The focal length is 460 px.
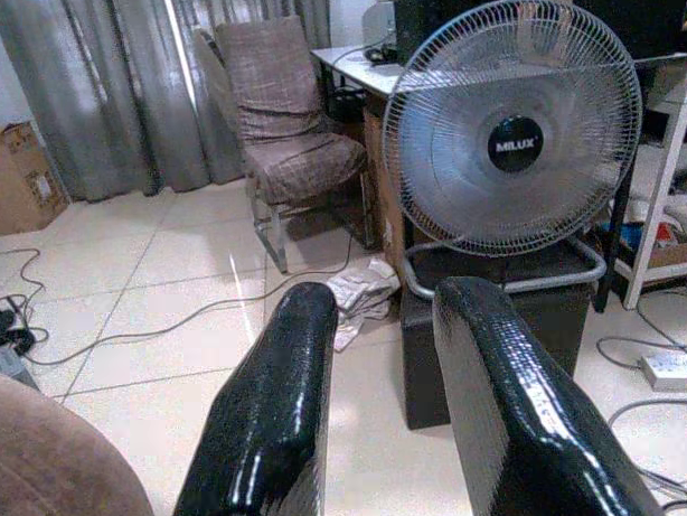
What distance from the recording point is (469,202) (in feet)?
2.698

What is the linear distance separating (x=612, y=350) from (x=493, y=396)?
4.058ft

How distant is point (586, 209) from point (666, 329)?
55.6cm

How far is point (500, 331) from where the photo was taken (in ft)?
0.237

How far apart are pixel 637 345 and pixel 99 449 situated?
1175 mm

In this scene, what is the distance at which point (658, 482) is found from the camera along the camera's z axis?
827mm

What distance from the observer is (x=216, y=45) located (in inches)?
62.57

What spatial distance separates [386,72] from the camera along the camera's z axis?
1.129 m

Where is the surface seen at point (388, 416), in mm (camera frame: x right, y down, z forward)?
(101, 354, 1006)

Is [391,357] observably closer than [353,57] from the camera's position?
Yes

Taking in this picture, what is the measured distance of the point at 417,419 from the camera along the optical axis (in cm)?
95.6

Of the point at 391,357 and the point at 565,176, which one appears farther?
the point at 391,357

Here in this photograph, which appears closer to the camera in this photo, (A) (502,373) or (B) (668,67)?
(A) (502,373)

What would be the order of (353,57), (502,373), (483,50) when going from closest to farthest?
1. (502,373)
2. (483,50)
3. (353,57)

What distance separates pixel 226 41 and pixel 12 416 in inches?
56.76

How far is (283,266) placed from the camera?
1545mm

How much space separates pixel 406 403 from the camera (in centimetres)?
93.4

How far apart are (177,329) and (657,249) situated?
1.353 m

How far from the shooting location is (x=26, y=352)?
1.328m

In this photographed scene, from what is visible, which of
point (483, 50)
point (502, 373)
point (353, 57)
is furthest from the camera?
point (353, 57)

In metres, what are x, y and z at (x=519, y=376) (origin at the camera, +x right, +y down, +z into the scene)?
(0.025, 0.017, 0.063)

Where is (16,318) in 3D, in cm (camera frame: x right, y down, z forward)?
(-105.5, 19.5, 147.0)

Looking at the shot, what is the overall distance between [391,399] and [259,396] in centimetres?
103.9
